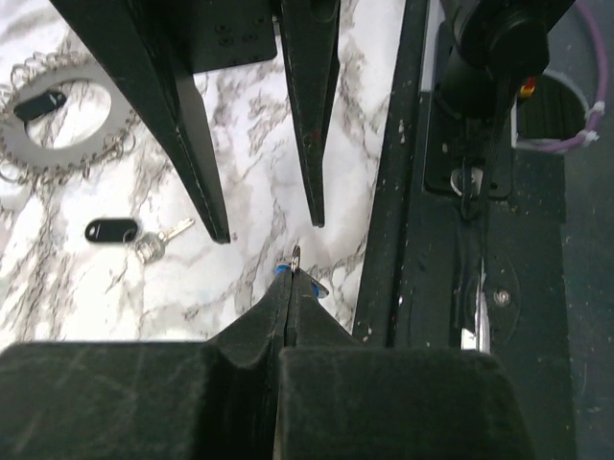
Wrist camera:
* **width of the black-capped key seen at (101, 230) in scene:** 21 mm.
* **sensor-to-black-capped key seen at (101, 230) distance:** 315 mm.
